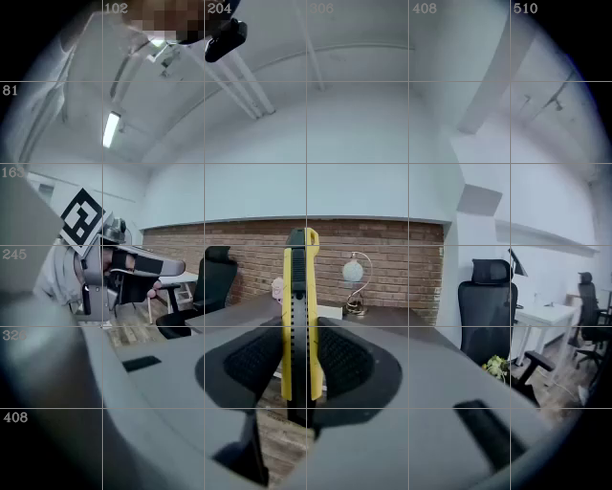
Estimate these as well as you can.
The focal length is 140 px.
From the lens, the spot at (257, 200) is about 1.26 metres away.
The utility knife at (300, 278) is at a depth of 0.12 metres.
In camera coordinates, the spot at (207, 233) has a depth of 1.61 metres.
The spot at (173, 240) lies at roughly 1.89 metres from the camera.
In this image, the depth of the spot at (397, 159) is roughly 0.92 metres.
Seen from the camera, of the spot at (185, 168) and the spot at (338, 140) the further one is the spot at (185, 168).
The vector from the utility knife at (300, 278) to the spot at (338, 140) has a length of 1.40 metres.
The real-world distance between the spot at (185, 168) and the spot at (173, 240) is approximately 1.19 metres.
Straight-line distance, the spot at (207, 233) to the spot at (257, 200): 0.89 metres.
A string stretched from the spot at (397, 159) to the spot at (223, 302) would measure 1.89 metres.
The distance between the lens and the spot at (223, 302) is 1.15 metres.
